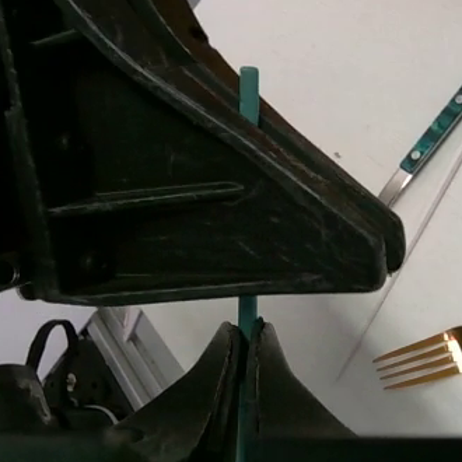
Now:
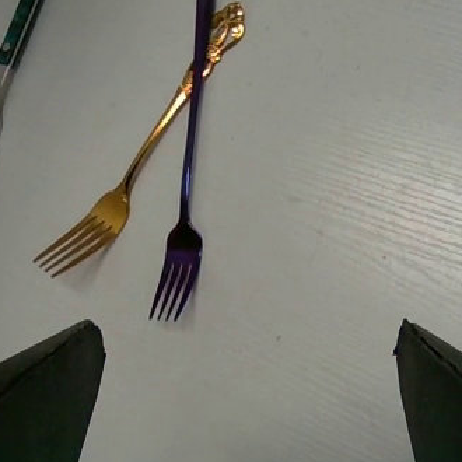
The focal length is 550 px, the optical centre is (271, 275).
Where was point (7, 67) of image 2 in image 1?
[409, 176]
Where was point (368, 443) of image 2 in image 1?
out of view
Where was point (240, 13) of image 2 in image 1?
out of view
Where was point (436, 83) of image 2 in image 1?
out of view
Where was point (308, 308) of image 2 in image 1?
out of view
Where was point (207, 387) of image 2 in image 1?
out of view
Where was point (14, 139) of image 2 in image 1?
hidden
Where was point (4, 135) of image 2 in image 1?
hidden
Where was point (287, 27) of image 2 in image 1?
out of view
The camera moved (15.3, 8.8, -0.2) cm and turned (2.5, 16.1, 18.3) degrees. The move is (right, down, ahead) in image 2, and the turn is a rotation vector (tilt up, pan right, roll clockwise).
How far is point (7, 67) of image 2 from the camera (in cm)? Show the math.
Same point in image 1: (409, 176)
Lens distortion: small
With the camera's turn undone = (409, 176) rotated by (-2.5, -16.1, -18.3) degrees = (221, 189)
Parallax in x = 221 − 7 = 214 px
Pixels from centre = 221 − 271 = -50 px
Depth = (focal length × move right − pixels from centre × move ahead) ÷ parallax = (550 × 15.3 − (-50) × (-0.2)) ÷ 214 = (8415 − 10) ÷ 214 = 8405 ÷ 214 = 39.3 cm
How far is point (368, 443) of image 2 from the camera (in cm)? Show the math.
Same point in image 1: out of view, so can't triangulate
Depth ≈ 27.9 cm
